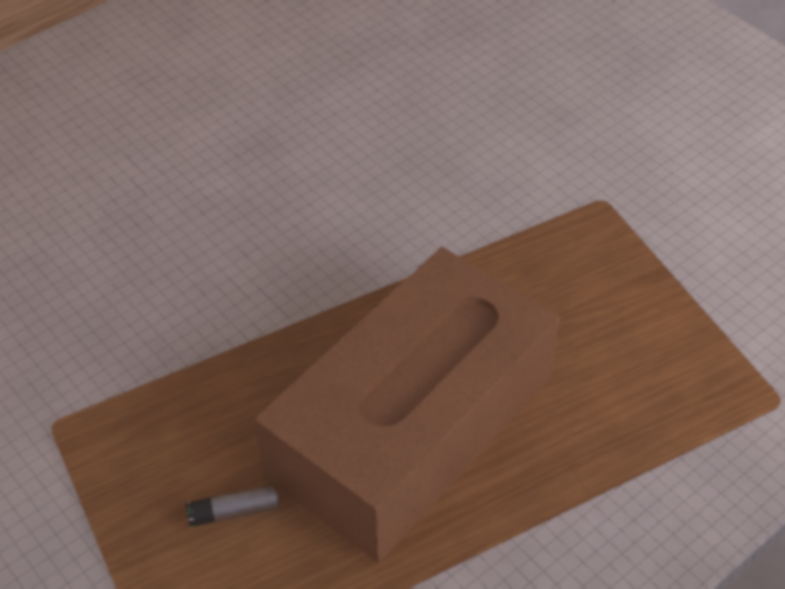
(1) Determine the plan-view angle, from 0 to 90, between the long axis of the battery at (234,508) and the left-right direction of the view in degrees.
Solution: 13 degrees
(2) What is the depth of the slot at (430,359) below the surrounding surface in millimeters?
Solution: 9 millimetres
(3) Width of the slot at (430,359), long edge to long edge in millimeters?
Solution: 37 millimetres
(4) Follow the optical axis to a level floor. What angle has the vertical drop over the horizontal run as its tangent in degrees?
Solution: 50 degrees
